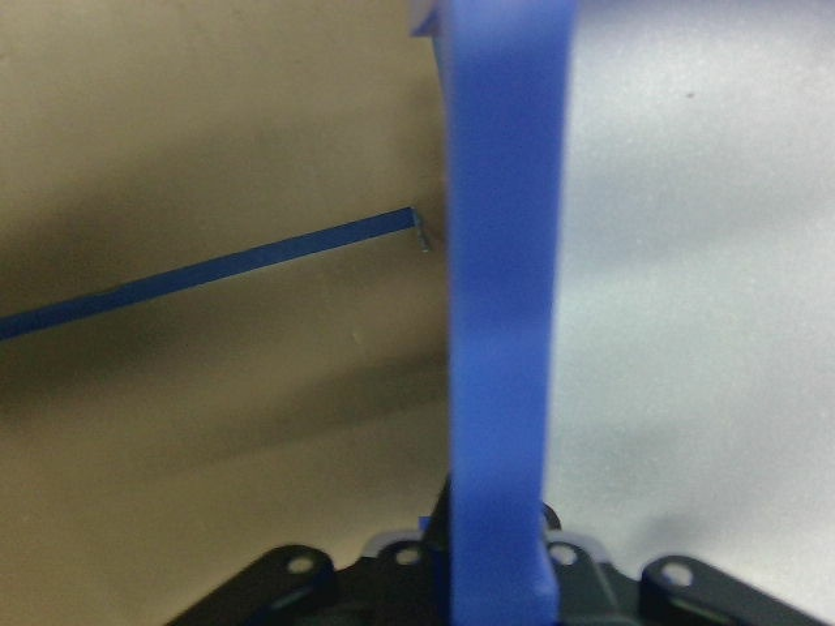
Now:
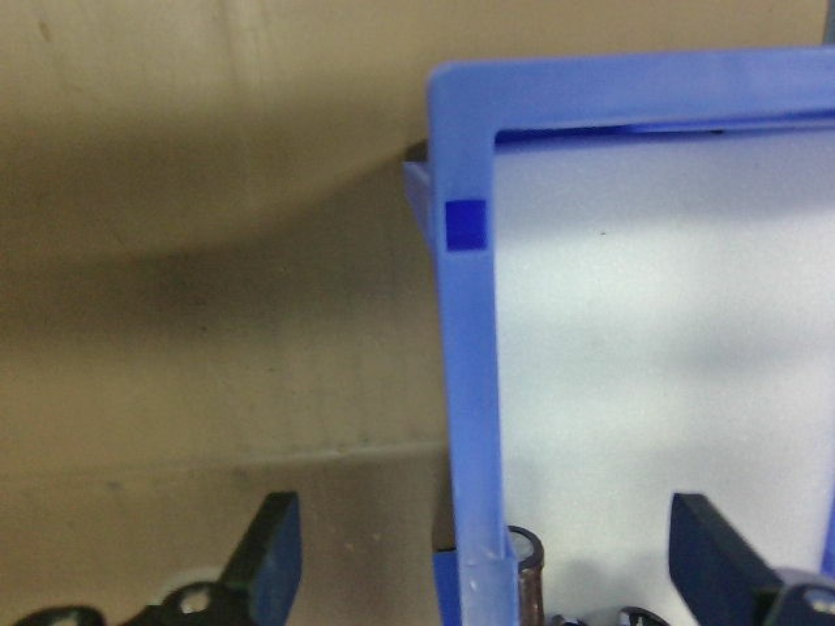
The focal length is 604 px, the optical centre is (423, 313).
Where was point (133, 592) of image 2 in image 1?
out of view
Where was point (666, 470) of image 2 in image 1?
[793, 510]
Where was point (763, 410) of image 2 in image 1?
out of view
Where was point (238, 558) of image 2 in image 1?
on the gripper
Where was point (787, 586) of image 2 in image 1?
on the gripper
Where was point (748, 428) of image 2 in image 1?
out of view
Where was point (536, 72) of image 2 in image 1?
out of view
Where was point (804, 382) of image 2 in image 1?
out of view
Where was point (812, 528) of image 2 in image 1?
out of view
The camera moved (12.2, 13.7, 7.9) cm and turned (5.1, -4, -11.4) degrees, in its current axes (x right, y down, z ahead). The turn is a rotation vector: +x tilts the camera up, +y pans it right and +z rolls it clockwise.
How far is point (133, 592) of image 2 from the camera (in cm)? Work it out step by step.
Same point in image 1: out of view, so can't triangulate
Depth ~ 28.9 cm
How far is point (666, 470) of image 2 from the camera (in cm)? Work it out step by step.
Same point in image 1: (793, 510)
Lens distortion: small
Corrected for the turn = (793, 510) rotated by (-5.1, 4, 11.4) degrees = (813, 663)
Parallax in y = 663 - 470 = 193 px
Pixels from centre = 663 - 313 = 350 px
Depth = (focal length * move down - pixels from centre * move ahead) / parallax = (604 * 13.7 - 350 * 7.9) / 193 = (8274.8 - 2765) / 193 = 5509.8 / 193 = 28.5 cm
